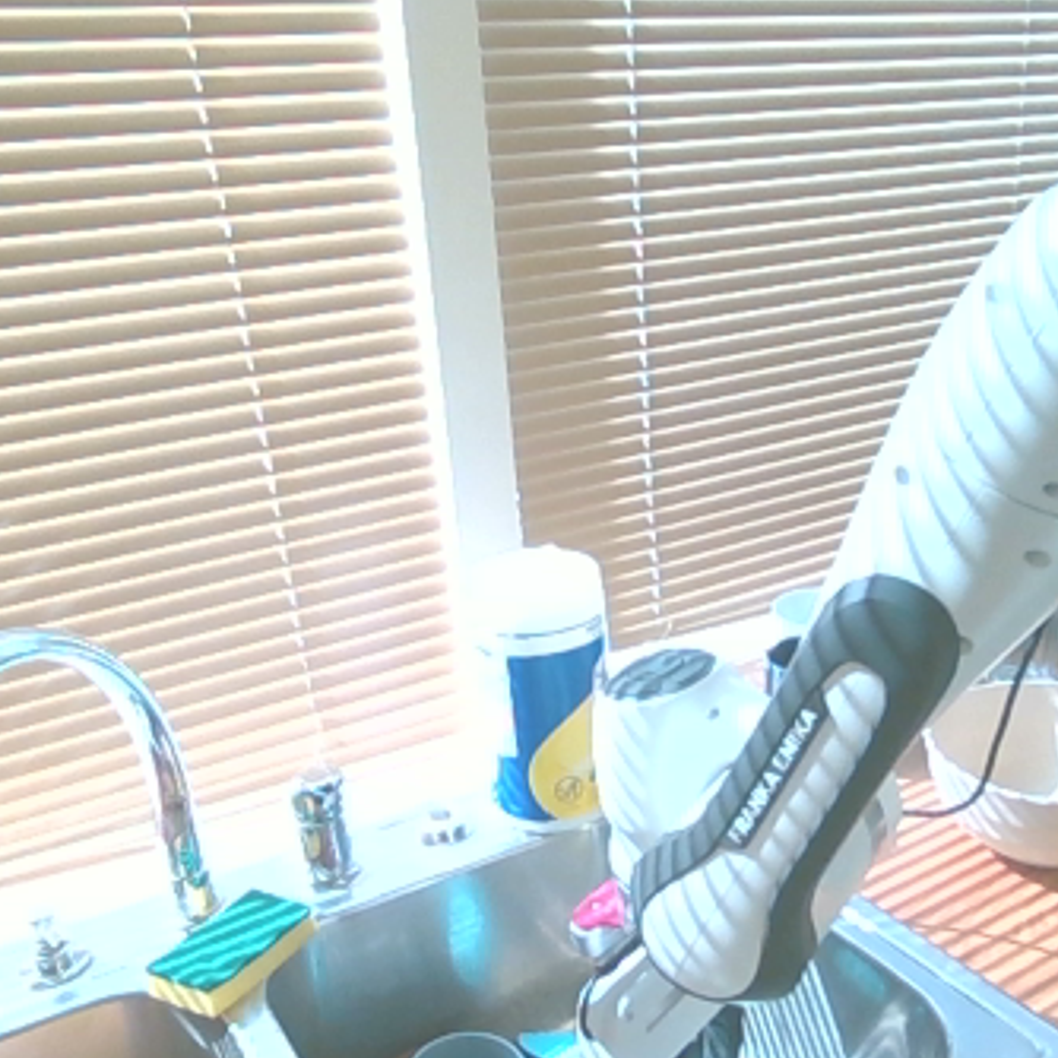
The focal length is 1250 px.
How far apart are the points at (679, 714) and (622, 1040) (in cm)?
20.3
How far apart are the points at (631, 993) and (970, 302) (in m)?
0.439
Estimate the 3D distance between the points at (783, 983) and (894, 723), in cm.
15.9
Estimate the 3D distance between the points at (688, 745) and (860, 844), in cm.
10.7
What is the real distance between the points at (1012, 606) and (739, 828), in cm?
15.9
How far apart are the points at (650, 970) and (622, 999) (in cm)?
2.7
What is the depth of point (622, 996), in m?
0.736
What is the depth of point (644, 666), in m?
0.725
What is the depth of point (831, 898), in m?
0.629
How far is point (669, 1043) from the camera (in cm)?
77.5
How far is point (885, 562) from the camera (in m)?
0.523
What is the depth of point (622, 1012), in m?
0.731
